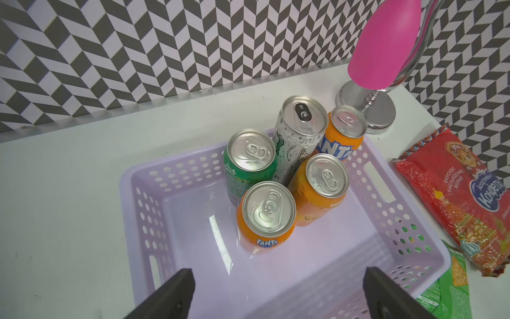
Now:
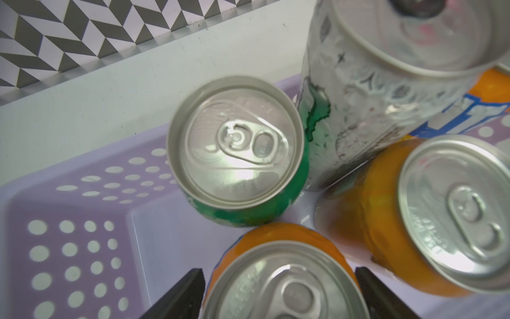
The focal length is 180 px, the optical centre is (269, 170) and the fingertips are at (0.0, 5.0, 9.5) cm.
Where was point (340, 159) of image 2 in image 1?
[289, 162]
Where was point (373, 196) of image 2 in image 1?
[300, 175]
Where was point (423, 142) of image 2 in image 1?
[313, 155]
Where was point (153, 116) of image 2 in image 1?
[179, 143]
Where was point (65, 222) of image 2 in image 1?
[144, 192]
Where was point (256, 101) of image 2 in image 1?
[258, 138]
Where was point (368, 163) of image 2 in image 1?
[299, 164]
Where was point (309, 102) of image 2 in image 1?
[277, 140]
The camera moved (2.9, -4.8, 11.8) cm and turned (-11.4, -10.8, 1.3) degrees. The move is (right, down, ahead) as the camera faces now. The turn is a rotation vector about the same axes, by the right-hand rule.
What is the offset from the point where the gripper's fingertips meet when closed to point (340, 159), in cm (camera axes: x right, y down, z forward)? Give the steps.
Same point in image 1: (289, 162)
Lens distortion: small
With the camera's turn undone = (289, 162) rotated by (11.4, 10.8, -1.3) degrees = (325, 123)
Shift in y = 123 - 159 = -36 px
Pixels from centre = 123 - 170 = -47 px
Depth = (focal length * move down - pixels from centre * move ahead) / shift = (180 * (-4.8) - (-47) * 11.8) / (-36) = (-864 - (-554.6)) / (-36) = -309.4 / (-36) = 8.6 cm
Right of the camera = (x - centre x) * depth / focal length = (340 - 269) * 8.6 / 180 = 3.4 cm
Down from the camera = (y - centre y) * depth / focal length = (159 - 170) * 8.6 / 180 = -0.5 cm
From the fingertips = (right, down, depth) - fingertips = (3.4, -0.5, 8.6) - (0.0, 5.0, 9.5) = (3.4, -5.5, -0.9) cm
Between the fingers? no
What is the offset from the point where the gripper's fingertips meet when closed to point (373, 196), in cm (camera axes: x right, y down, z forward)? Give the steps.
Same point in image 1: (300, 175)
Lens distortion: small
With the camera's turn undone = (300, 175) rotated by (11.4, 10.8, -1.3) degrees = (337, 137)
Shift in y = 137 - 196 = -59 px
Pixels from centre = 137 - 170 = -33 px
Depth = (focal length * move down - pixels from centre * move ahead) / shift = (180 * (-4.8) - (-33) * 11.8) / (-59) = (-864 - (-389.4)) / (-59) = -474.6 / (-59) = 8.0 cm
Right of the camera = (x - centre x) * depth / focal length = (373 - 269) * 8.0 / 180 = 4.6 cm
Down from the camera = (y - centre y) * depth / focal length = (196 - 170) * 8.0 / 180 = 1.2 cm
From the fingertips = (right, down, depth) - fingertips = (4.6, 1.2, 8.0) - (0.0, 5.0, 9.5) = (4.6, -3.8, -1.5) cm
Between the fingers? no
